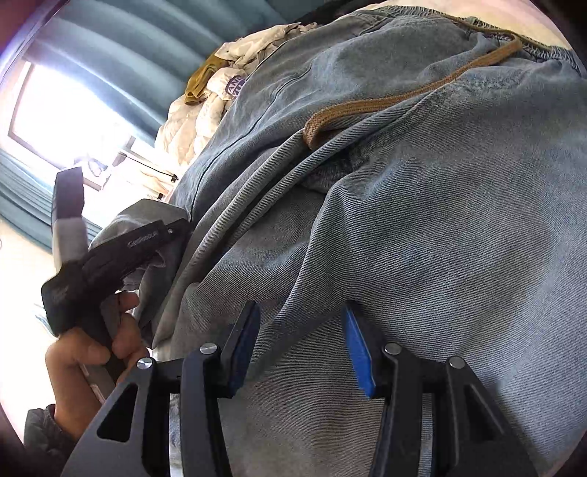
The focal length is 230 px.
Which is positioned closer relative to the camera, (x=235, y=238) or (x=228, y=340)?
(x=228, y=340)

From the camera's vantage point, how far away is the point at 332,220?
11.7cm

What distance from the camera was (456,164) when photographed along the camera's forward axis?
8.8 cm

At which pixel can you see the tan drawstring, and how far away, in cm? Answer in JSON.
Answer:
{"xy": [404, 95], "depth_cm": 11.7}

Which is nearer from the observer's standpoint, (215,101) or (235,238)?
(235,238)

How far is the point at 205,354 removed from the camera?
7.4 cm

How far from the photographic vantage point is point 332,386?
109 mm

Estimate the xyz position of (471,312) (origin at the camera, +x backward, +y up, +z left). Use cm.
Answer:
(-7.5, -2.9, -7.7)

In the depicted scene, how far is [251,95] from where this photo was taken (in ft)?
0.772

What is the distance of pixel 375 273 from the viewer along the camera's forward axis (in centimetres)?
10.5

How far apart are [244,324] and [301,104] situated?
0.605ft

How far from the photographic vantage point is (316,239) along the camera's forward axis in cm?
11.9

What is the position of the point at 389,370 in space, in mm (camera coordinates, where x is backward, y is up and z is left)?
(-69, -45, -33)

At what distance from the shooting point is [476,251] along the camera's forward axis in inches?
3.10

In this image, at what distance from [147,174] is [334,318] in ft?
4.574

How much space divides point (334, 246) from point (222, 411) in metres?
0.170

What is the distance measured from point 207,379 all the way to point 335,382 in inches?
3.01

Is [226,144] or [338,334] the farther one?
[226,144]
